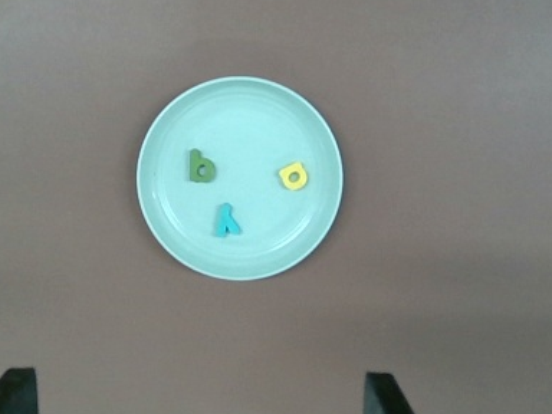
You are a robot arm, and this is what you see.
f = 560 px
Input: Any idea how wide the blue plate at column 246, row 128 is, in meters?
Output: Something like 0.197 m.
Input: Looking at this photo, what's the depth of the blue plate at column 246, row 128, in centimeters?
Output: I'd say 54.9 cm.
